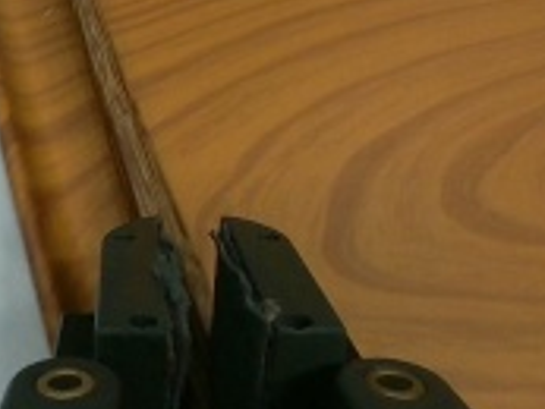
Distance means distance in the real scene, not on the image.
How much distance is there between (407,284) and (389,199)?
0.058ft

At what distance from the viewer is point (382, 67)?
156mm

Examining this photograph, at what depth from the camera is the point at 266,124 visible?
0.14 m

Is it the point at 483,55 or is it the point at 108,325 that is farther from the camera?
the point at 483,55

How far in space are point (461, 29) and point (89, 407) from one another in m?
0.13

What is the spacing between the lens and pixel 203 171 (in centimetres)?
13.2

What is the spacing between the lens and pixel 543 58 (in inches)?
6.58

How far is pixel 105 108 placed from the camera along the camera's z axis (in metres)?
0.13

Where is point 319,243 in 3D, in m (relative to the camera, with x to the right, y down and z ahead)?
(0.008, 0.007, 0.129)

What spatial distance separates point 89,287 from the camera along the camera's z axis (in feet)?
0.36

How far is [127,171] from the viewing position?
0.13 m

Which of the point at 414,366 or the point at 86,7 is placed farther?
the point at 86,7

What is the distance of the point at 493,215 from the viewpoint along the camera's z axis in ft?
0.46

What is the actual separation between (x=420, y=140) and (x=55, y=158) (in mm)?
73

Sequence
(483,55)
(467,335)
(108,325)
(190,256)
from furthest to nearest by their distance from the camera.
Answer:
(483,55)
(467,335)
(190,256)
(108,325)

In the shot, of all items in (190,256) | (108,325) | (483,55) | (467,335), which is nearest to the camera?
(108,325)

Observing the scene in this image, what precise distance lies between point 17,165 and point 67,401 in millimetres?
62

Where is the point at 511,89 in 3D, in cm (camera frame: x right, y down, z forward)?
(4.9, -2.4, 16.0)

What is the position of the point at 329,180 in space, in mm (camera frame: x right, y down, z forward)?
(10, -4, 137)

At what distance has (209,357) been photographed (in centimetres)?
9.2

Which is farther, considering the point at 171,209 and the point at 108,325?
the point at 171,209

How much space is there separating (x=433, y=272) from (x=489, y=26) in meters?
0.07

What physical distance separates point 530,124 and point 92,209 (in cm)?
9.2
